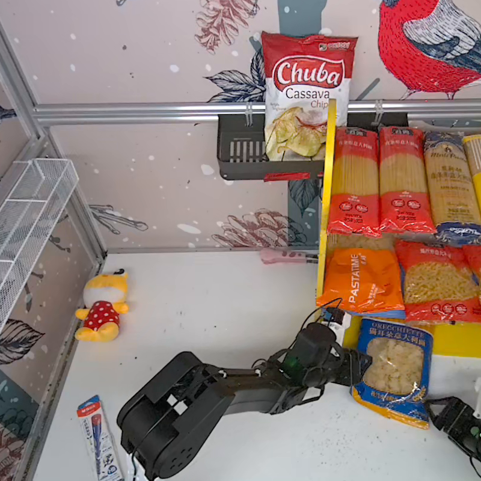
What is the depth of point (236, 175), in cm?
93.8
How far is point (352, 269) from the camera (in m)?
0.940
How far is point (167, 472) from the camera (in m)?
0.506
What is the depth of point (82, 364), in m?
1.010
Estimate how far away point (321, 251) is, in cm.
79.4
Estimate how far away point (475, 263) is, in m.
0.942
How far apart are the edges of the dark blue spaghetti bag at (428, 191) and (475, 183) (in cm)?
8.6
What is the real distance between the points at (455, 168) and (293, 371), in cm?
44.9
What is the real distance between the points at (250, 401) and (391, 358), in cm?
43.2
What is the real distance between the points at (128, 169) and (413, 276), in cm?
73.3
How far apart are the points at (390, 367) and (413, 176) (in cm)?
41.1
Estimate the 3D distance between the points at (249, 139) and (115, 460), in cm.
72.0
